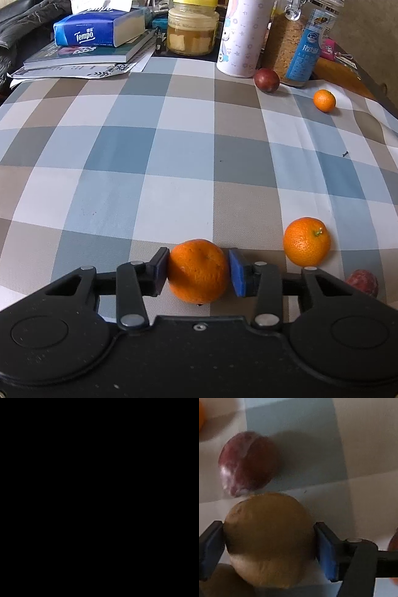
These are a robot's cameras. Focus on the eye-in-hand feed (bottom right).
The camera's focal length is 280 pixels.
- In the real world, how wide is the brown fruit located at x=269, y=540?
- Looks like 4 centimeters.
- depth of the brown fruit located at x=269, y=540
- Looks like 12 centimeters.
